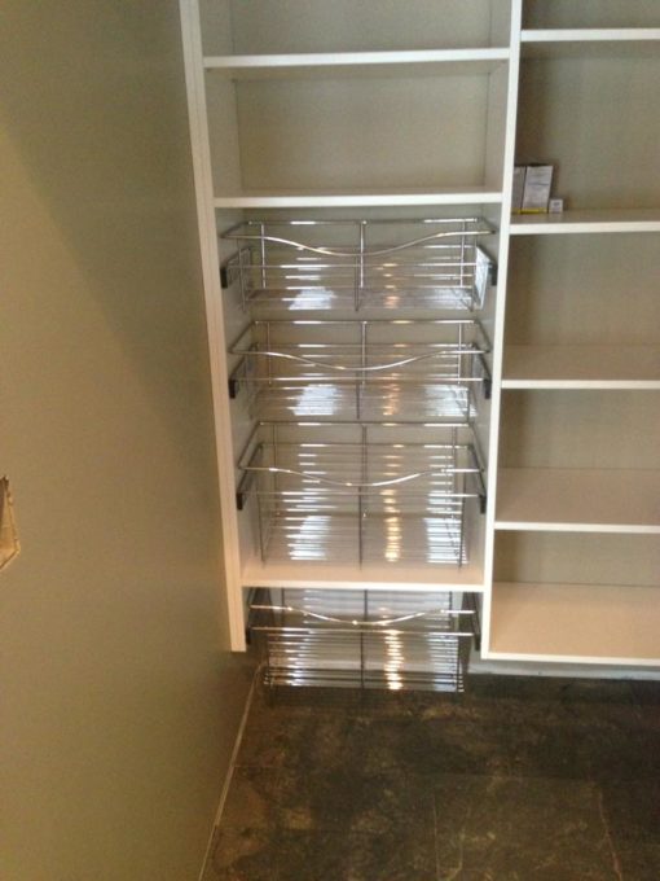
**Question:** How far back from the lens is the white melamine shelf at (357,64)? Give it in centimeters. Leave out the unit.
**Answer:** 222.4

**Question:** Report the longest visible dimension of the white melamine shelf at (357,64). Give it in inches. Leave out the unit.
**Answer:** 23.0

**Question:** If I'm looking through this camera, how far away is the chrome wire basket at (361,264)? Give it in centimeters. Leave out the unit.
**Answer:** 247.3

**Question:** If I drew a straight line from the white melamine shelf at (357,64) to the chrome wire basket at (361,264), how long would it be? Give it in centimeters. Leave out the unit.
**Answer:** 42.7

